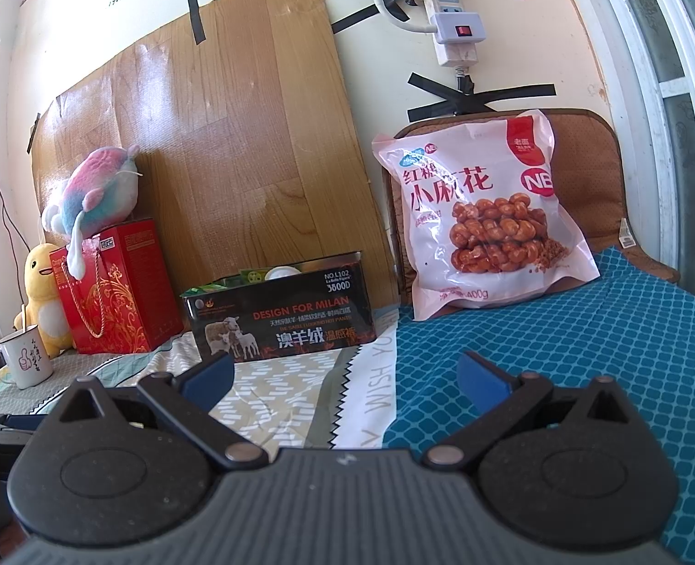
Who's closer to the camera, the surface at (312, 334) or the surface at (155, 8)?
the surface at (312, 334)

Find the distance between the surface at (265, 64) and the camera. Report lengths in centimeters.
41.2 centimeters

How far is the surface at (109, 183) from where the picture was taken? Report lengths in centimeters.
39.5 centimeters

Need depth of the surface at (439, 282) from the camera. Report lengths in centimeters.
35.4 centimeters

